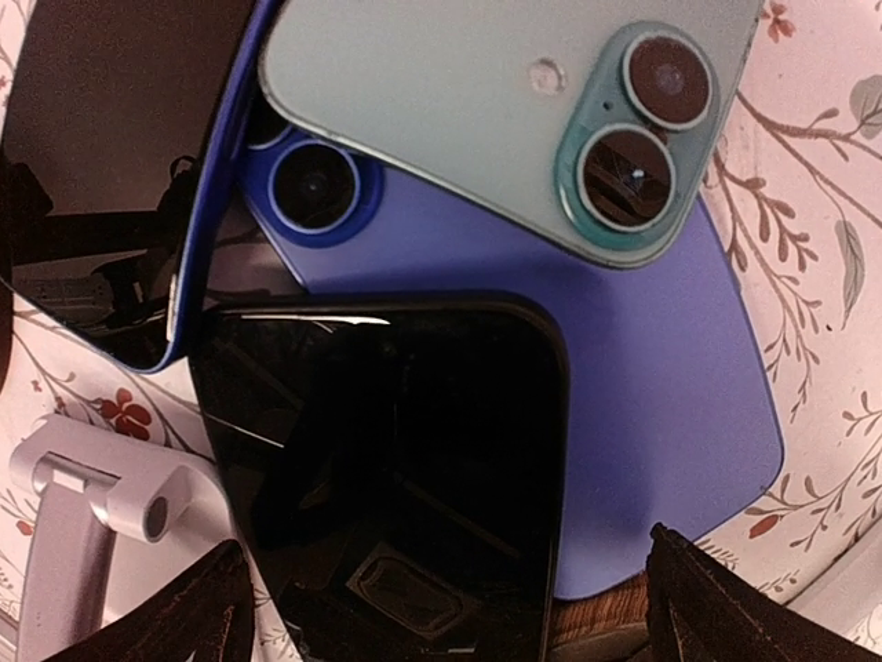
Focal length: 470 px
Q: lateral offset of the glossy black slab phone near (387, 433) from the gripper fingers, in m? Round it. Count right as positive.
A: -0.01
